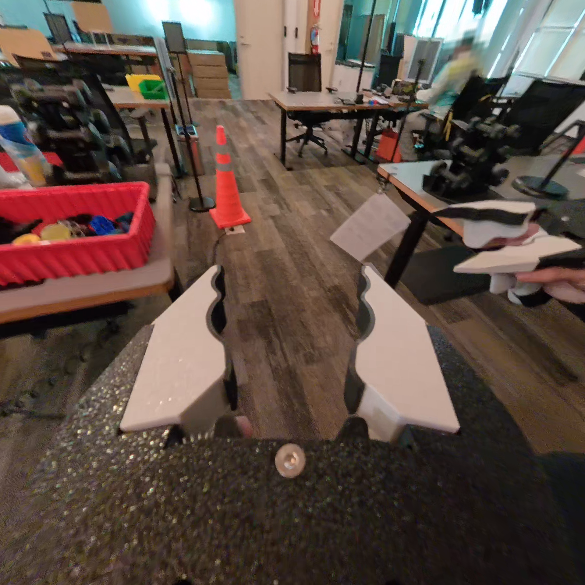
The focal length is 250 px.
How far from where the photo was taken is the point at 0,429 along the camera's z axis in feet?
3.35

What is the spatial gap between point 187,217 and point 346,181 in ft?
6.13

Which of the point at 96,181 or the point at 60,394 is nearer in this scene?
the point at 96,181

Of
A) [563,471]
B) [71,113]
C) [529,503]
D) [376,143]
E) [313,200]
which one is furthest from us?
[376,143]

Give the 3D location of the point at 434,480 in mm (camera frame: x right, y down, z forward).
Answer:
(27, 36, 47)

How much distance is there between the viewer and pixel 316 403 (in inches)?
45.75

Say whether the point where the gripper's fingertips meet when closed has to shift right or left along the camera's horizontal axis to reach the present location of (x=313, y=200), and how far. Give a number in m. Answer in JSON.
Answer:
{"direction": "right", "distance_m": 0.214}

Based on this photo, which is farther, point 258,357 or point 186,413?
point 258,357

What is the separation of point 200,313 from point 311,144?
14.292ft

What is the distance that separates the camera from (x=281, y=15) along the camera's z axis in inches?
191.59

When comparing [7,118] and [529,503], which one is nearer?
[529,503]

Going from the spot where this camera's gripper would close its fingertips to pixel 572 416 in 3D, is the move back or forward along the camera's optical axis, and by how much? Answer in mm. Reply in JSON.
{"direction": "forward", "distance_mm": 1040}

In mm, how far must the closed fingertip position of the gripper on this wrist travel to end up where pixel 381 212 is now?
1505

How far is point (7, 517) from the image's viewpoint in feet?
2.77

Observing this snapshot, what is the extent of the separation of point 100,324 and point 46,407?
44.7cm

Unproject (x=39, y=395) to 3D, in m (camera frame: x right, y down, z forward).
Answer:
(-1.152, 0.467, 1.117)

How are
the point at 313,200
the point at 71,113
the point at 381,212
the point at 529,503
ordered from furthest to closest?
the point at 313,200 → the point at 381,212 → the point at 71,113 → the point at 529,503

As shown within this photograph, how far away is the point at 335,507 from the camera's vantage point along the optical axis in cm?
4.4

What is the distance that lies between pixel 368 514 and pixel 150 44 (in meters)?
6.60

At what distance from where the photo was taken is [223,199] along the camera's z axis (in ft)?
6.63

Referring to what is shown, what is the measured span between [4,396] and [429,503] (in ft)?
5.74

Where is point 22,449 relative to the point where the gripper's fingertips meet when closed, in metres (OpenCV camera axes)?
(-1.075, 0.640, 0.824)

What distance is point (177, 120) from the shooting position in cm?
401.0

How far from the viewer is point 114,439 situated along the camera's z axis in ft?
0.19

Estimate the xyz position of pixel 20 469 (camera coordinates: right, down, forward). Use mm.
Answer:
(-1035, 673, 935)

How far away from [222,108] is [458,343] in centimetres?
580.7

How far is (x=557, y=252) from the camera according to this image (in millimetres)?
220
